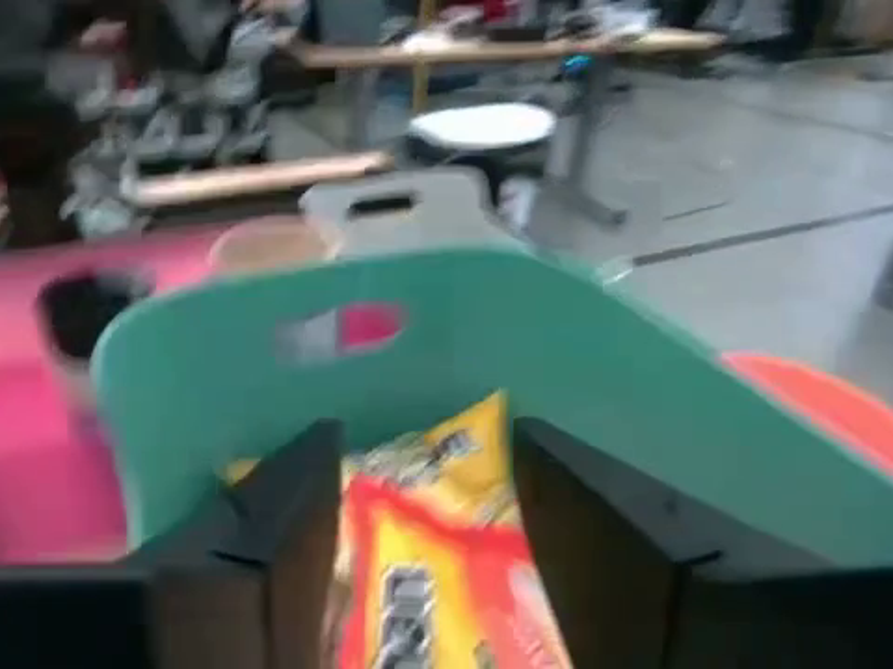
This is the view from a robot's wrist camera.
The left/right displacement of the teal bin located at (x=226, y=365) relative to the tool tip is 6.6 cm to the left.
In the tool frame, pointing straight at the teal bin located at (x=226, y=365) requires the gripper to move down.
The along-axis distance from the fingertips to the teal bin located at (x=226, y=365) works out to 12.1 cm.
